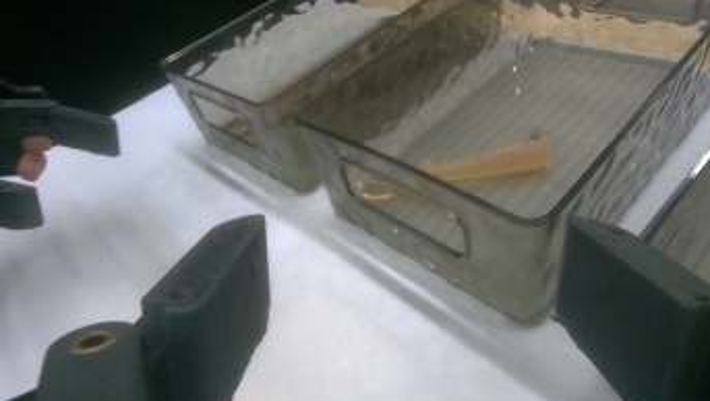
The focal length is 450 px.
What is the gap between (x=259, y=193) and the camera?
33.9 centimetres

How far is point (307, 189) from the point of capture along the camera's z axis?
0.324 metres

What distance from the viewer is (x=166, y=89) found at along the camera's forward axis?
51.2 cm

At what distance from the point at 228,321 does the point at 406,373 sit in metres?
0.158

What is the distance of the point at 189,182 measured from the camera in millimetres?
371

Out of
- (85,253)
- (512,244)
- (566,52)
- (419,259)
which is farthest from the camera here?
(566,52)

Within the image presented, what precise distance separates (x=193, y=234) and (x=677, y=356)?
1.003 ft

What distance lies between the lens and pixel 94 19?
24.43 inches

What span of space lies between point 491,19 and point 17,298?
39.8 cm

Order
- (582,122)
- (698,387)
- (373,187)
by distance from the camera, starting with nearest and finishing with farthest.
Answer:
(698,387)
(373,187)
(582,122)

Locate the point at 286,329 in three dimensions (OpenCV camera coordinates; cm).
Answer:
(-3.7, 7.1, 24.5)

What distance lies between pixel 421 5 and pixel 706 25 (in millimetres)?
197

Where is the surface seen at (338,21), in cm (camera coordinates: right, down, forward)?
(-1.7, -18.5, 47.2)

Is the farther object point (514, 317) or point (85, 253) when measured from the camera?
point (85, 253)

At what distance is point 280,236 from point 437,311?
0.392ft

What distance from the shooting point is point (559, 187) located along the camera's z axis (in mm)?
268

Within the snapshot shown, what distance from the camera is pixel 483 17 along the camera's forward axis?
0.335 m

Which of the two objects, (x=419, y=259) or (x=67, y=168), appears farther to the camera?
(x=67, y=168)

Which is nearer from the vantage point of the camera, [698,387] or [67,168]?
[698,387]

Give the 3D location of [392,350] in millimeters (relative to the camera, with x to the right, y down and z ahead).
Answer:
(19, 75, 221)

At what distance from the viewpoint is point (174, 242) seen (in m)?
0.320

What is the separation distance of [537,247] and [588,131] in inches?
6.59

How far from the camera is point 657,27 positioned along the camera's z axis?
0.325 metres
